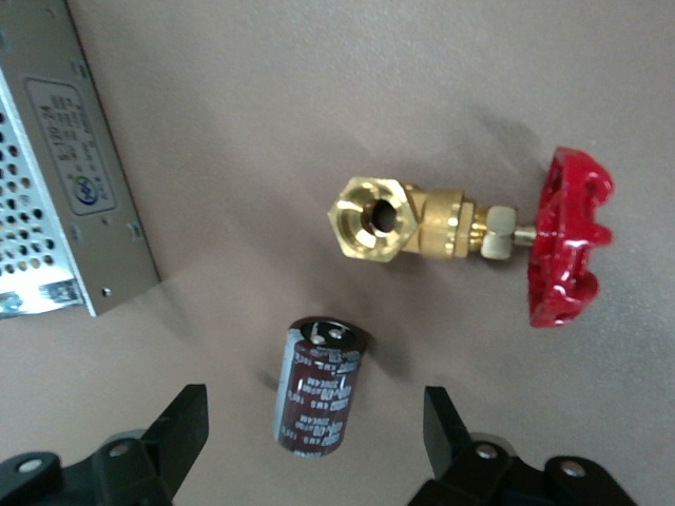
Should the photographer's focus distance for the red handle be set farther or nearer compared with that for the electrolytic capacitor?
Nearer.

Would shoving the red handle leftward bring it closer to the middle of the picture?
Yes.

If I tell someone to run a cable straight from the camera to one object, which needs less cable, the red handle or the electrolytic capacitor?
The red handle.

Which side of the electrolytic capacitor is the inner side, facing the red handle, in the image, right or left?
Right.

